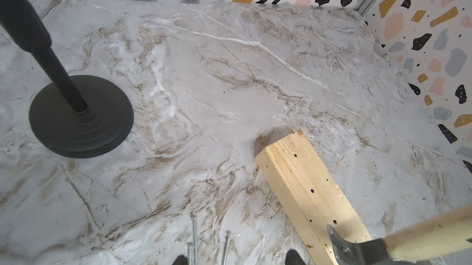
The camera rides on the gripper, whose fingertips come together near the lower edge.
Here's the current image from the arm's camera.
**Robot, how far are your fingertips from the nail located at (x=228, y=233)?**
164 mm

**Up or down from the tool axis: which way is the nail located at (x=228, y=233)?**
down

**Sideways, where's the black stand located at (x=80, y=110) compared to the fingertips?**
188 mm to the left

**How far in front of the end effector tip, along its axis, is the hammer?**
50 mm

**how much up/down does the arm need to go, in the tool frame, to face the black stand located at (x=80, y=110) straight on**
29 mm up

